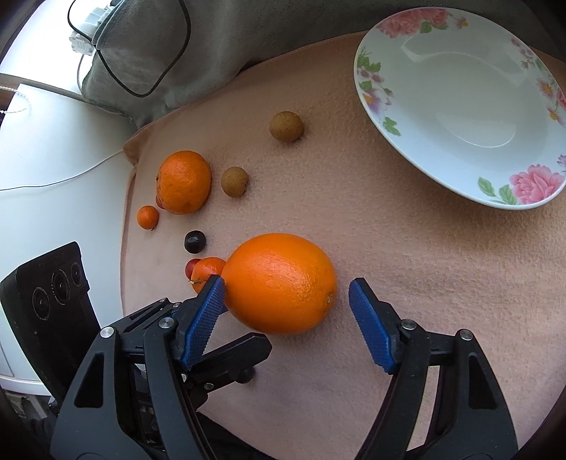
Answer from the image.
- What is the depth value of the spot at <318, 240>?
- about 0.152 m
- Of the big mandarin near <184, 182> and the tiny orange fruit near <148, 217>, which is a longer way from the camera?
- the tiny orange fruit
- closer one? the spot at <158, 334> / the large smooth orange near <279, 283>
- the spot at <158, 334>
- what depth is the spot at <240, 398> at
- about 0.165 m
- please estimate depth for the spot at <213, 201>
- about 0.220 m
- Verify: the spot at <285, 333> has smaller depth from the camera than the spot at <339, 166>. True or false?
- true
